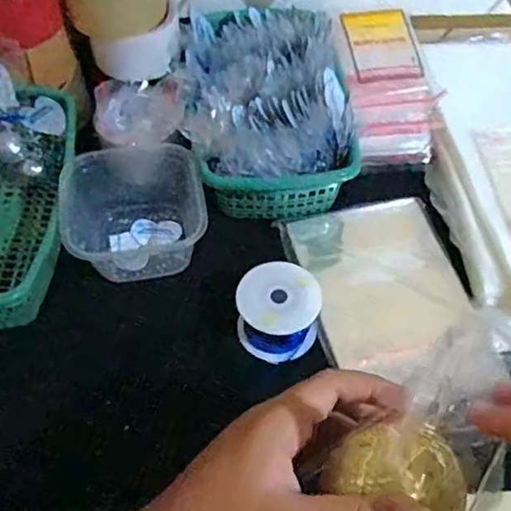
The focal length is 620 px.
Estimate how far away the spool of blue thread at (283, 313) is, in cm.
51.5
